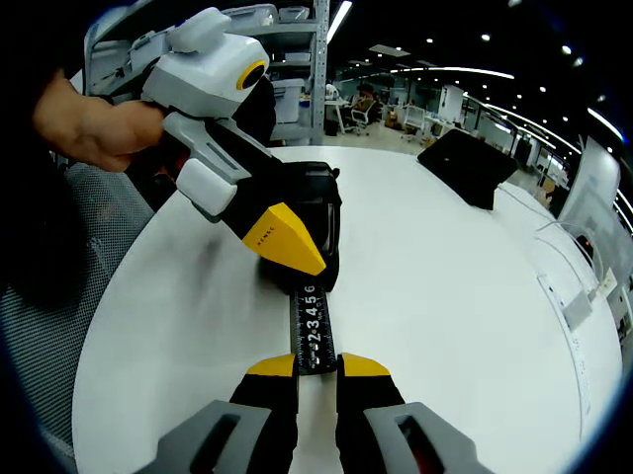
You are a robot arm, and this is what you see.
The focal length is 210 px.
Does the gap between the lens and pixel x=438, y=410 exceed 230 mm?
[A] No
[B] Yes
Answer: A
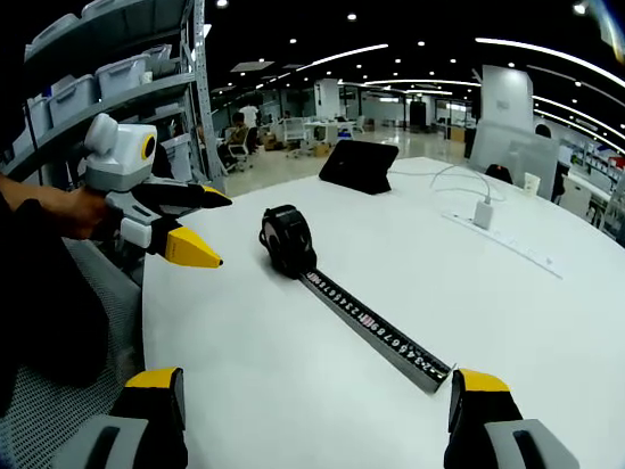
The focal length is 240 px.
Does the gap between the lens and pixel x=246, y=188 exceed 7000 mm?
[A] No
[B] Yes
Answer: A
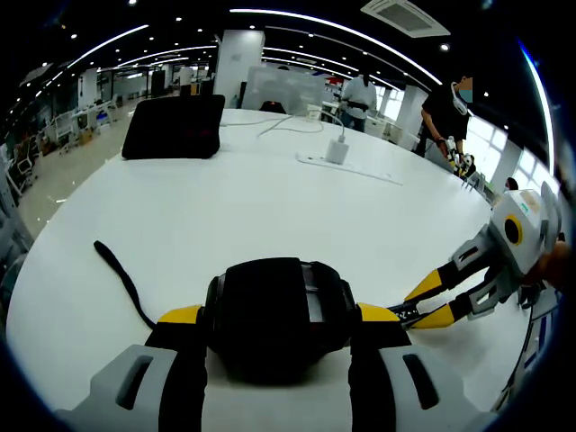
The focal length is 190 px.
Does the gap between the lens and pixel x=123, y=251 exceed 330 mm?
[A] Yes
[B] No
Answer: B
